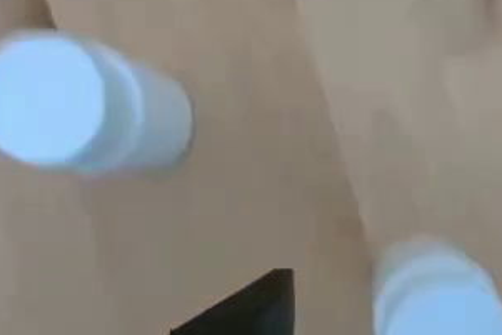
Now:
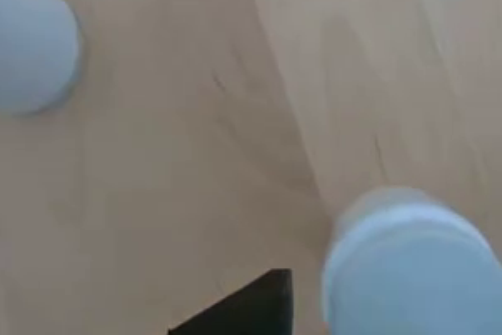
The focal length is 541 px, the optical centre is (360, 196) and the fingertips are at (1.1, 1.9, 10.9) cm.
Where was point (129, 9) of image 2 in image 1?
[229, 93]
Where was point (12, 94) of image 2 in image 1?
[150, 162]
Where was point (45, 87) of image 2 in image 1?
[166, 154]
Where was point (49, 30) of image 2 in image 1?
[171, 111]
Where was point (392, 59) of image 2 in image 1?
[423, 140]
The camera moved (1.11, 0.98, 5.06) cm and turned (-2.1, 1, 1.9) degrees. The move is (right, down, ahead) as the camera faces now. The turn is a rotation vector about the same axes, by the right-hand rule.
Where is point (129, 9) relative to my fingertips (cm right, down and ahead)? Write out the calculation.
Match in image 1: (229, 93)
Lens distortion: small
With the camera's turn undone = (229, 93) rotated by (2.1, -1, -1.9) degrees = (214, 76)
Parallax in x = 214 - 129 = 85 px
Pixels from centre = 214 - 360 = -146 px
Depth = (focal length * move right - pixels from centre * move ahead) / parallax = (541 * 1.11 - (-146) * 5.06) / 85 = (600.51 - (-738.76)) / 85 = 1339.27 / 85 = 15.8 cm
Right of the camera = (x - centre x) * depth / focal length = (129 - 360) * 15.8 / 541 = -6.7 cm
Down from the camera = (y - centre y) * depth / focal length = (9 - 196) * 15.8 / 541 = -5.5 cm
From the fingertips = (right, down, depth) - fingertips = (-6.7, -5.5, 15.8) - (1.1, 1.9, 10.9) = (-7.8, -7.4, 4.9) cm
Between the fingers? no
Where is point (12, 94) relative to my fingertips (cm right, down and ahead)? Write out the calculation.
Match in image 1: (150, 162)
Lens distortion: small
With the camera's turn undone = (150, 162) rotated by (2.1, -1, -1.9) degrees = (137, 149)
Parallax in x = 137 - 12 = 125 px
Pixels from centre = 137 - 360 = -223 px
Depth = (focal length * move right - pixels from centre * move ahead) / parallax = (541 * 1.11 - (-223) * 5.06) / 125 = (600.51 - (-1128.38)) / 125 = 1728.89 / 125 = 13.8 cm
Right of the camera = (x - centre x) * depth / focal length = (12 - 360) * 13.8 / 541 = -8.9 cm
Down from the camera = (y - centre y) * depth / focal length = (94 - 196) * 13.8 / 541 = -2.6 cm
From the fingertips = (right, down, depth) - fingertips = (-8.9, -2.6, 13.8) - (1.1, 1.9, 10.9) = (-10.0, -4.5, 2.9) cm
Between the fingers? no
